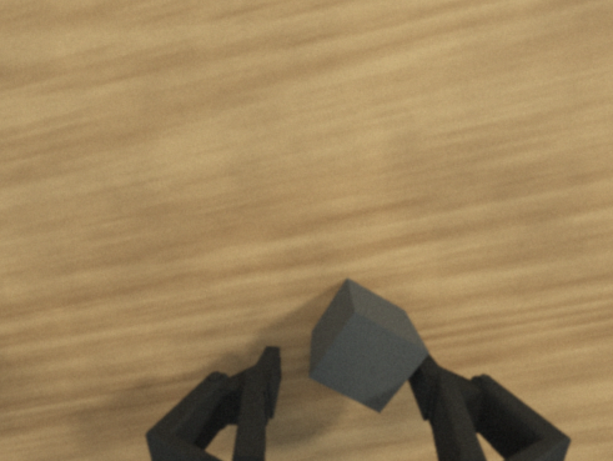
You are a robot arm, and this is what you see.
1. closer to camera: point x=598, y=427 or the block @ x=365, y=346?
[A] the block @ x=365, y=346
[B] point x=598, y=427
A
2. Point x=589, y=231 to the block @ x=365, y=346, how far?
[A] 4.8 inches
[B] 9.1 inches
A
3. what is distance of point x=144, y=324 to the camera
[A] 2.8 inches
[B] 6.0 inches
B
